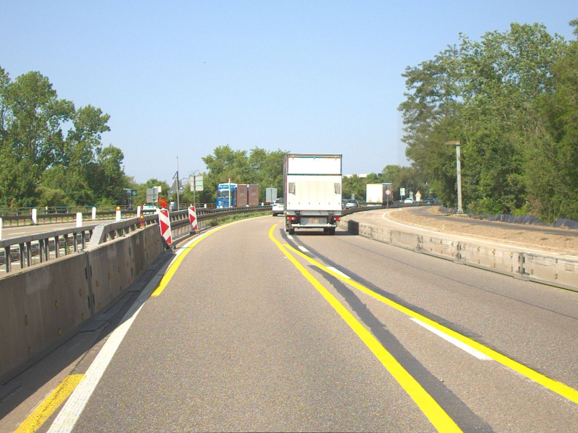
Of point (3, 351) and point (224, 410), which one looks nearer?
point (224, 410)

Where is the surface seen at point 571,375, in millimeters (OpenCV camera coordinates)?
(2502, 1394, 10982)

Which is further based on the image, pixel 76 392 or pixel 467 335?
pixel 467 335

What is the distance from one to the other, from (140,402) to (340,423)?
1682mm

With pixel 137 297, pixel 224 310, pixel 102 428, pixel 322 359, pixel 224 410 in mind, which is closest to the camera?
pixel 102 428

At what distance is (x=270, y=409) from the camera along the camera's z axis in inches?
358

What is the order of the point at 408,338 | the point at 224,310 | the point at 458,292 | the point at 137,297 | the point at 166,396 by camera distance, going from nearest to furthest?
the point at 166,396
the point at 408,338
the point at 224,310
the point at 137,297
the point at 458,292

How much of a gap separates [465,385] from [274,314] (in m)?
6.48

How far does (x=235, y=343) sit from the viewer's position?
13.2 m

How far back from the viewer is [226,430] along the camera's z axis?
821 centimetres

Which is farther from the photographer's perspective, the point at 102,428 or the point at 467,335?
the point at 467,335

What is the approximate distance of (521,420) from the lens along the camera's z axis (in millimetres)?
8623

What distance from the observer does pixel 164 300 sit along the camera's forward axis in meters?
18.6

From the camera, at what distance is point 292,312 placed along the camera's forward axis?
54.9 feet

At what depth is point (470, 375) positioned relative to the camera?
35.6ft

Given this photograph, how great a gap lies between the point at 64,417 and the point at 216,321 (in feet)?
22.4

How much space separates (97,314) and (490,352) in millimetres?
4738

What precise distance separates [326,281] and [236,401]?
13.6 m

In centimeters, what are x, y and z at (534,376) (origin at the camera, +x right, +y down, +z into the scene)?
(213, 138, 1079)

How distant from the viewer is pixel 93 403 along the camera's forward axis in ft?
30.6

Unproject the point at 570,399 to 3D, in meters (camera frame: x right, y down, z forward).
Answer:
(2.17, 1.40, 9.57)

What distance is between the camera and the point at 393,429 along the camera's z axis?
8.31 m

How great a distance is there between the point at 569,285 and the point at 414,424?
12.9 metres
